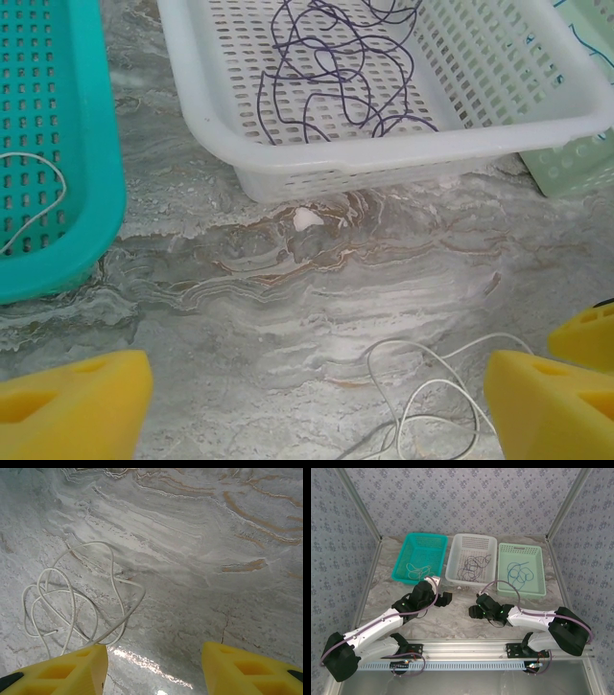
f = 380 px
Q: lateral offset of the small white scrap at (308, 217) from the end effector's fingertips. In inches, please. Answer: Left 0.2 inches
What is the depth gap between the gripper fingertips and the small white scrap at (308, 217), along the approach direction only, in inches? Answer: Approx. 7.0 inches
